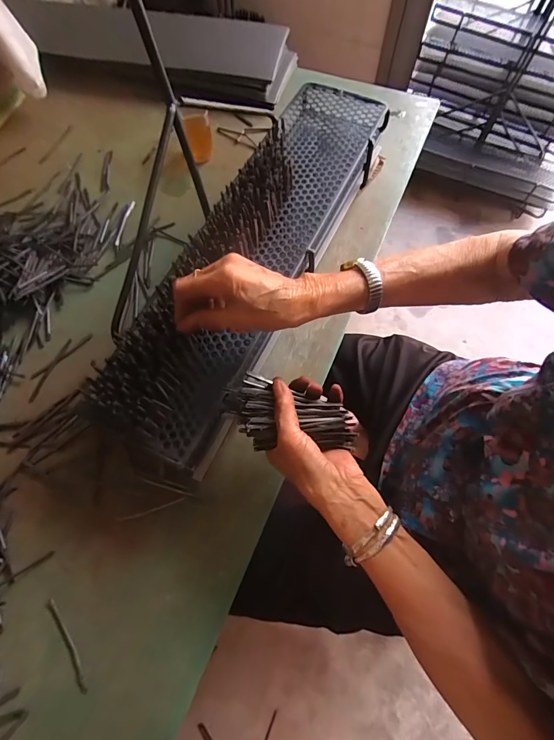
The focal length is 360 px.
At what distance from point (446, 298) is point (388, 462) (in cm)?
22.7

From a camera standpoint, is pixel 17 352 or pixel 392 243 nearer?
pixel 17 352

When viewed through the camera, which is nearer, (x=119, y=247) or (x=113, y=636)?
(x=113, y=636)

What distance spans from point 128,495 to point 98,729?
0.21m

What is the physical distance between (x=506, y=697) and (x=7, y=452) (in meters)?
0.55

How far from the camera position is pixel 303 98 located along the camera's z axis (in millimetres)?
570

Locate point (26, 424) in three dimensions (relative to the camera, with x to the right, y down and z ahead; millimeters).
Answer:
(-328, 71, 467)

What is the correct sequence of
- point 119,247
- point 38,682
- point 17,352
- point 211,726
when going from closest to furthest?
point 38,682 < point 17,352 < point 119,247 < point 211,726

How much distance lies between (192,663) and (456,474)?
1.066ft

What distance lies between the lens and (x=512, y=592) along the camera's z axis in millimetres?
265

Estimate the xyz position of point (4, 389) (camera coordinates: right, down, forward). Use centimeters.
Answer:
(-36.9, 2.7, 48.3)

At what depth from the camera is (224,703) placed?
0.81 meters

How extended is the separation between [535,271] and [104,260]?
0.57m

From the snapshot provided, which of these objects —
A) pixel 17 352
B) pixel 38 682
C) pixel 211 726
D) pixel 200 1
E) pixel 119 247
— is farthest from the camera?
pixel 200 1

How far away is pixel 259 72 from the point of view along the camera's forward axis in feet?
2.51

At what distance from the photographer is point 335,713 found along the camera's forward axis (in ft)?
2.64

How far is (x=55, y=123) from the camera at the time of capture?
702mm

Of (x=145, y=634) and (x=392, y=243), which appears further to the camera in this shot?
(x=392, y=243)

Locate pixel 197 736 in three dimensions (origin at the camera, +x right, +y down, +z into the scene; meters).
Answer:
(-0.176, 0.815, 0.792)

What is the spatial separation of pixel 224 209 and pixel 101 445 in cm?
33.8

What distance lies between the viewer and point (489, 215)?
4.459 ft

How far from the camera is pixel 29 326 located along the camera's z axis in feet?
1.69

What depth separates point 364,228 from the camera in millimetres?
582
